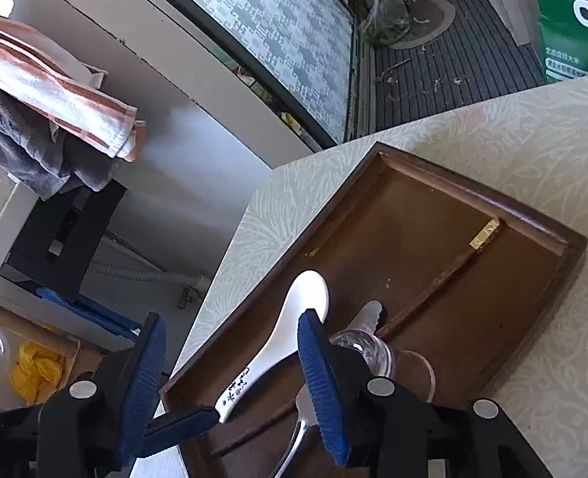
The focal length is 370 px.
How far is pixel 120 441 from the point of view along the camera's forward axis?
0.201ft

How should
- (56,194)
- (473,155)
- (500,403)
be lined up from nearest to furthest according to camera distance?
1. (500,403)
2. (473,155)
3. (56,194)

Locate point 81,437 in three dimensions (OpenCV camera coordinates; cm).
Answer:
(-4.0, 4.1, 5.6)

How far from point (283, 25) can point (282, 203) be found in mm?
817

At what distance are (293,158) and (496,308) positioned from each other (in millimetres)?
631

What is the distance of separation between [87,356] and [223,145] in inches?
32.42

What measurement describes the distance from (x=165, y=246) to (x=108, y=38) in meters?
0.737

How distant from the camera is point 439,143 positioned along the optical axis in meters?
0.266

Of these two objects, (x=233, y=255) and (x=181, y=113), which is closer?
(x=233, y=255)

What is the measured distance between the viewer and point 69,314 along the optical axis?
1.002 metres

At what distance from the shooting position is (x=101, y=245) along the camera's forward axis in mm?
1002

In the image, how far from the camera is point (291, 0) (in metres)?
1.011

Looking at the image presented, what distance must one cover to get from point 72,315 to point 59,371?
0.650ft

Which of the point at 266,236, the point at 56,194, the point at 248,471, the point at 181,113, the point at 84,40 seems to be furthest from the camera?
the point at 56,194

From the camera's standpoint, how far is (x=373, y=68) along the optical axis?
1346 millimetres

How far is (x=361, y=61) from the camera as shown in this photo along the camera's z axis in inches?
50.98

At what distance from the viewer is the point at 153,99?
56.1 cm

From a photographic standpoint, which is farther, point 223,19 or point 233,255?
point 223,19

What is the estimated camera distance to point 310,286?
0.236 metres

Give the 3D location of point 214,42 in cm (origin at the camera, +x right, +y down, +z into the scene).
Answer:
(-16.1, -42.9, 70.1)

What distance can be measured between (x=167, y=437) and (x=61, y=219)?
0.738 metres

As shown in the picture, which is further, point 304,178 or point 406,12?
point 406,12

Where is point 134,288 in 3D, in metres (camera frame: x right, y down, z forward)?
(-0.520, 0.167, 1.110)
